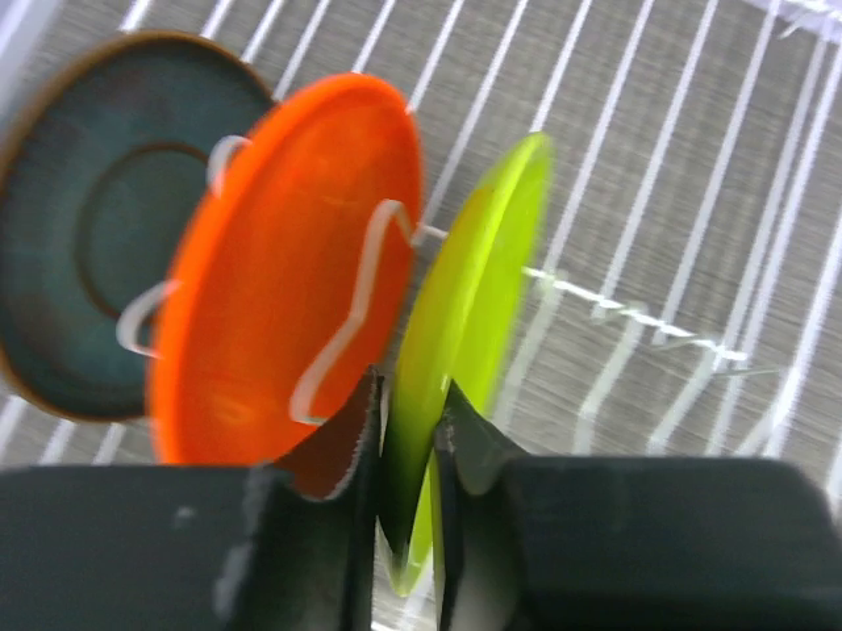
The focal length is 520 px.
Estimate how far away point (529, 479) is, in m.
0.036
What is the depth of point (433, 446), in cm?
10.1
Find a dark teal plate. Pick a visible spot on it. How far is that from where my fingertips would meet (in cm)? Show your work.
Where the fingertips would meet: at (410, 381), depth ~ 14.9 cm
Dark teal plate: at (103, 158), depth ~ 16.1 cm
Forward = object depth - fingertip depth = 16.1 - 14.9 = 1.2 cm
Right of the fingertips ~ -9.7 cm
Down from the fingertips ~ -6.9 cm
Total distance = sqrt(forward**2 + right**2 + down**2) = sqrt(1.2**2 + (-9.7)**2 + (-6.9)**2) = 12.0 cm
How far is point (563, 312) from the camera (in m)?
0.259
